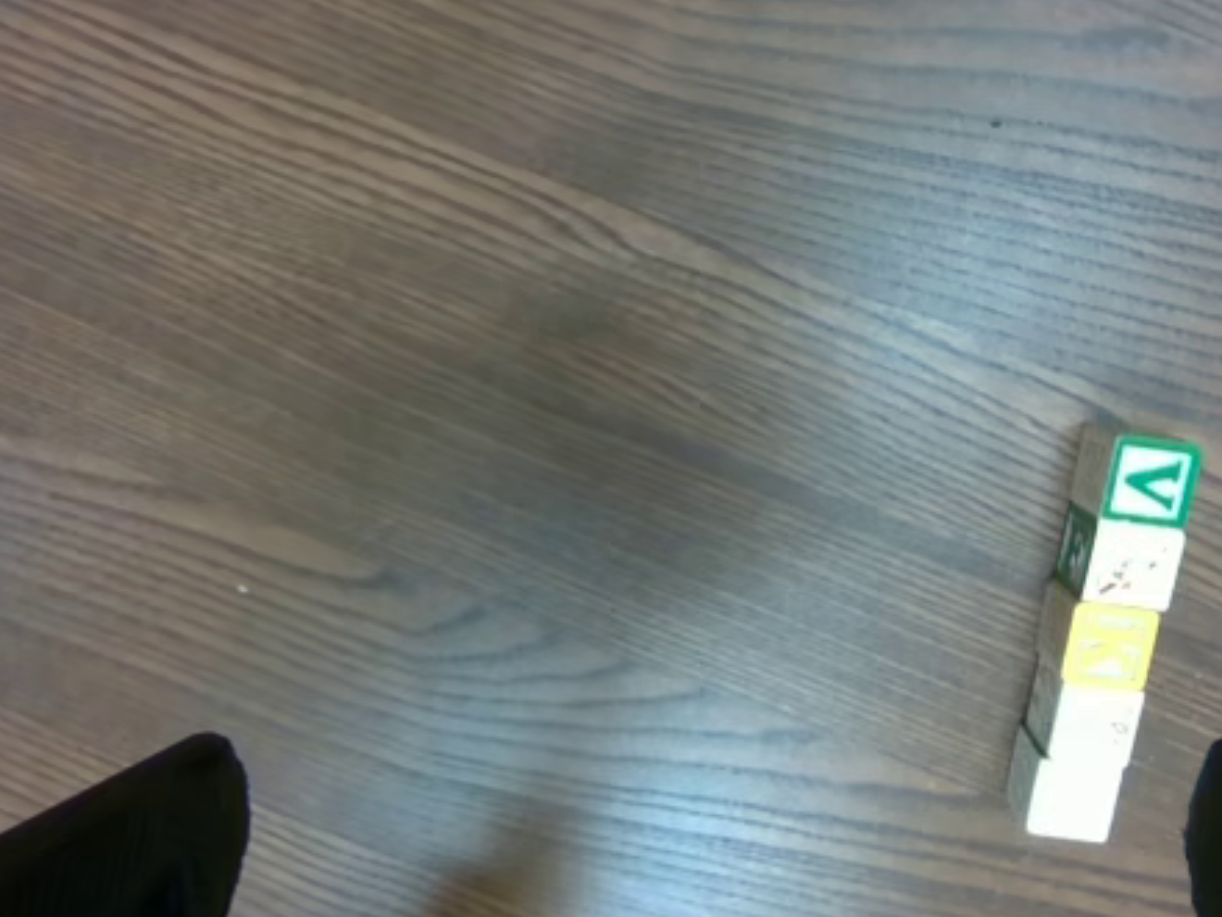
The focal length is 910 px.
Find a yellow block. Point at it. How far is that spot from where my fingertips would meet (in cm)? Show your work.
Where the fingertips would meet: pixel (694, 788), depth ≈ 9.5 cm
Yellow block: pixel (1098, 637), depth ≈ 31.6 cm
Ahead = object depth - fingertip depth = 31.6 - 9.5 = 22.1 cm
Right of the fingertips ≈ 13.9 cm
Down from the fingertips ≈ 2.6 cm
Straight-line distance = √(ahead² + right² + down²) = √(22.1² + 13.9² + 2.6²) = 26.2 cm
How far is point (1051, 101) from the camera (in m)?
0.312
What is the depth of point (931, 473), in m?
0.338
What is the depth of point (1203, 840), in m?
0.091
